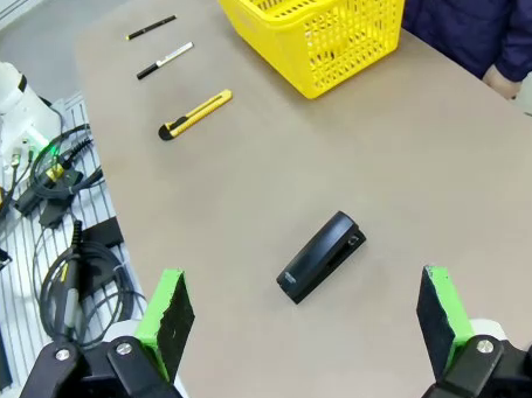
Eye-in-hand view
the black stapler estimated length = 11 centimetres
